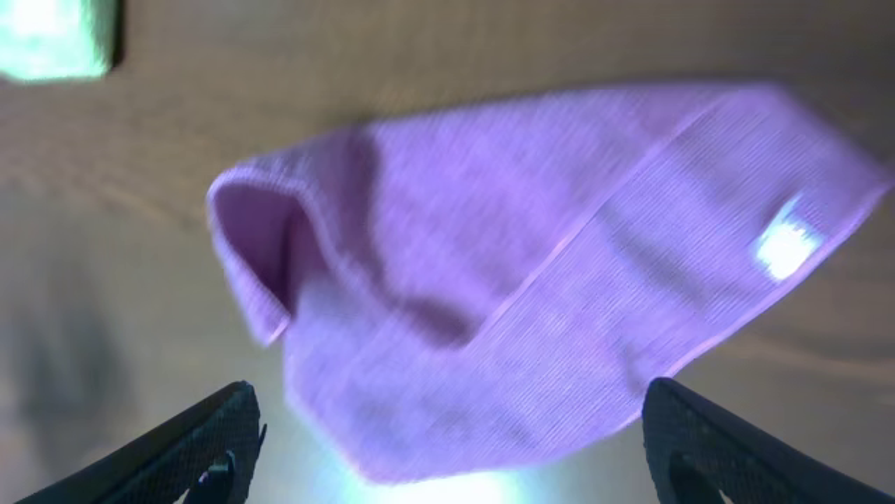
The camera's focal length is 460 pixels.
What tool-frame translation puts the tip on the green cloth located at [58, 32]? A rough figure will do. Use a full sentence.
For the tool tip to get to the green cloth, move it 30 centimetres to the left, 8 centimetres up and 31 centimetres forward.

How far forward must the end effector still travel before its fingertips come level with the small white tag located at [788, 244]? A rough figure will do. Use a full sentence.
The forward distance from the fingertips along the gripper's axis to the small white tag located at [788, 244] is 12 centimetres.

Estimate how far the small white tag located at [788, 244] sits to the left or right of the gripper tips. A rough figure will do. Use a full sentence.
The sideways correction needed to align the end effector with the small white tag located at [788, 244] is 16 centimetres to the right.

